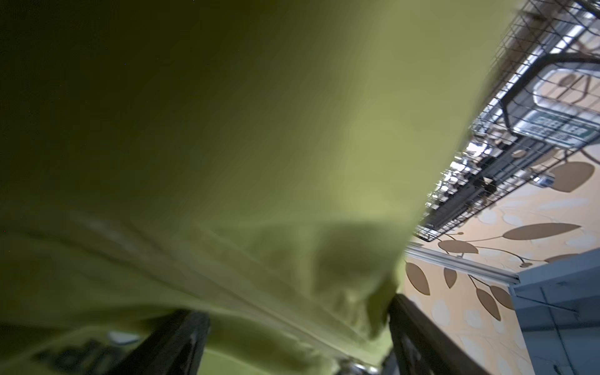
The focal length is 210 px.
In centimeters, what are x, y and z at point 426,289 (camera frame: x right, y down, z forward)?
(46.3, 34.8, 76.3)

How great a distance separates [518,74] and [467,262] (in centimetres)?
79.3

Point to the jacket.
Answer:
(227, 162)

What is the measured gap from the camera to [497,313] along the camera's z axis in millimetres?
740

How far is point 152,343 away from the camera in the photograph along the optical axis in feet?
0.203

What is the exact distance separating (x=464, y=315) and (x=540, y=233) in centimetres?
34.1

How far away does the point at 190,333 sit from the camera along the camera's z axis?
0.240 feet

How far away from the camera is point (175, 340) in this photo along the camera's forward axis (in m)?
0.067

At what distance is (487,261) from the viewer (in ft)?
2.538

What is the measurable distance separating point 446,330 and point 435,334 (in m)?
0.861

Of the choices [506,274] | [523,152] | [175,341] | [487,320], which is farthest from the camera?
[506,274]

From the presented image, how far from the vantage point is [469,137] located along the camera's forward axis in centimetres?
28.0

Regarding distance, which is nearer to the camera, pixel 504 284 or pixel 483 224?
pixel 483 224

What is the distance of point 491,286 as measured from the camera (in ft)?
2.595

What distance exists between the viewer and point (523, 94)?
230 mm

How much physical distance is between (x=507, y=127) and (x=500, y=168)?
6.6 cm

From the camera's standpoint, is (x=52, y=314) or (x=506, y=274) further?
(x=506, y=274)

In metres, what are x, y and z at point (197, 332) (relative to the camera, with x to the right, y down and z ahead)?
(-0.038, 0.051, 0.079)
